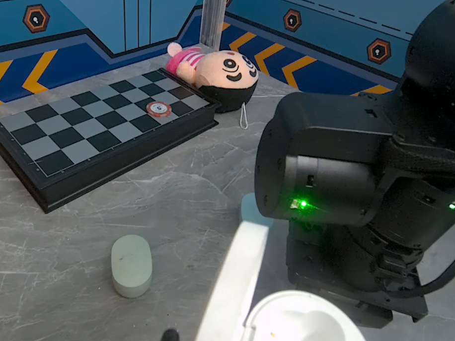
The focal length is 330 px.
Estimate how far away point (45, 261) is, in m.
0.35
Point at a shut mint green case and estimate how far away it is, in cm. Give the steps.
Position in the image: (131, 266)
Edge pixels: (111, 266), (152, 266)
Apparent size = 152 - 111 = 41 px
Real size ~ 4.1 cm
Depth = focal length * real size / apparent size = 330 * 4.1 / 41 = 33.0 cm
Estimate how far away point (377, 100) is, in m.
0.20
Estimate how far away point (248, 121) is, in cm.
60.7
